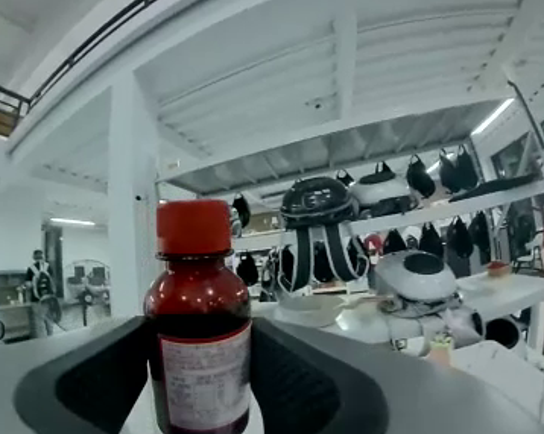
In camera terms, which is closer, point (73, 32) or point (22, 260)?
point (73, 32)

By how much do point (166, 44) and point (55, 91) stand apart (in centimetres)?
128.5

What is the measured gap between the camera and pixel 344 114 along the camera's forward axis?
2442 millimetres

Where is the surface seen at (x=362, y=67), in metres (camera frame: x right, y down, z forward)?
(0.931, -1.388, 2.027)

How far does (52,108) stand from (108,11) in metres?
2.397

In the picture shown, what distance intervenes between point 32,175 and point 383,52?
14.583ft

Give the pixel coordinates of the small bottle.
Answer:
[201,328]

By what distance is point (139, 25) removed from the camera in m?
1.086

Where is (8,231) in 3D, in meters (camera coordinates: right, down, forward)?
(-4.464, 0.294, 2.339)

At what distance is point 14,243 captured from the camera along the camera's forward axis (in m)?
2.428

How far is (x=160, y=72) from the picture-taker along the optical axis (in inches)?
51.06

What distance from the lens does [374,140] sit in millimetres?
1169

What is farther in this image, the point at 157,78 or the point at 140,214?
the point at 157,78

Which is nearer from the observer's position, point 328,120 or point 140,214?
point 140,214

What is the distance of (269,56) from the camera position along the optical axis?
66.85 inches

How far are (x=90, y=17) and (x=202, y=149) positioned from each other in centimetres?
297.1

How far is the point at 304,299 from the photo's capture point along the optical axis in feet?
3.539

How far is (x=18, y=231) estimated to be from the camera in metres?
2.539
